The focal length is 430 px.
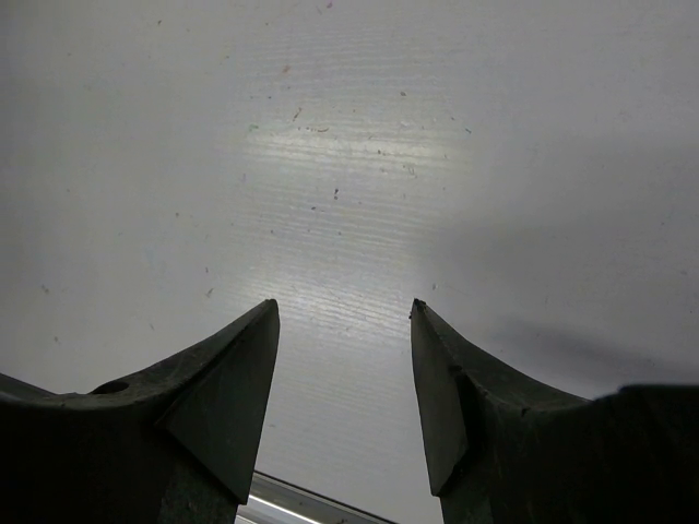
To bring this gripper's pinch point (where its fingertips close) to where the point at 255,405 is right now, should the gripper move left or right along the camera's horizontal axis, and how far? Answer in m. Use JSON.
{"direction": "left", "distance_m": 0.023}

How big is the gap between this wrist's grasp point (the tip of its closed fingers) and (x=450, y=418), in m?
0.072

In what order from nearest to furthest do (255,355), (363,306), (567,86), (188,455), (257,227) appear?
(188,455), (255,355), (567,86), (363,306), (257,227)

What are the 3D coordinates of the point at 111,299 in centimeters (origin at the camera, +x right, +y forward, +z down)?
(-18.0, 31.2, 2.9)

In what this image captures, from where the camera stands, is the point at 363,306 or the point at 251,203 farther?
the point at 251,203

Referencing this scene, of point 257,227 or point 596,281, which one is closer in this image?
point 596,281

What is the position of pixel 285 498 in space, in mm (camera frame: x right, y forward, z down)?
(-45, 267, 149)

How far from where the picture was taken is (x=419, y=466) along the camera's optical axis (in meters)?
0.234

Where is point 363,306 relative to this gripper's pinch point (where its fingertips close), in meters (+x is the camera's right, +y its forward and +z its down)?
(0.008, 0.090, 0.007)

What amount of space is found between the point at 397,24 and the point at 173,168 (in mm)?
167

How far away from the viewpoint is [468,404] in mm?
70

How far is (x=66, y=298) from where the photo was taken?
331mm

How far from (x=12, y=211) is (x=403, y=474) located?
0.364m

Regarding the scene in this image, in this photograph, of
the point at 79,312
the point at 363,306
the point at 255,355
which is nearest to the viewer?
the point at 255,355

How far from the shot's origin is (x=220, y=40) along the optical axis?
0.262 m

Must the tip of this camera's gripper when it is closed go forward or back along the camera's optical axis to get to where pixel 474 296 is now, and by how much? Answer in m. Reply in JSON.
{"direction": "forward", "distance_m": 0.067}

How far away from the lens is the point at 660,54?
18.1 centimetres

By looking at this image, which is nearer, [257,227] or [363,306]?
[363,306]

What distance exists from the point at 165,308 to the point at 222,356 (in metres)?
0.223

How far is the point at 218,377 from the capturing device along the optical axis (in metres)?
0.089

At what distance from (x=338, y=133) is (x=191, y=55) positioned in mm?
117

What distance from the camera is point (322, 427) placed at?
254mm

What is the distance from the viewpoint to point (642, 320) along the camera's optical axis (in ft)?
0.623

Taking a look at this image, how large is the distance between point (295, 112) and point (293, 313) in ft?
0.384

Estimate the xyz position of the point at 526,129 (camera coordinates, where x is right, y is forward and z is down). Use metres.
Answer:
(0.080, 0.202, -0.062)

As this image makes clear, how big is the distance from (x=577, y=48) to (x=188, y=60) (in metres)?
0.225

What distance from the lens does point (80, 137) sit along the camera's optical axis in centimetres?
31.3
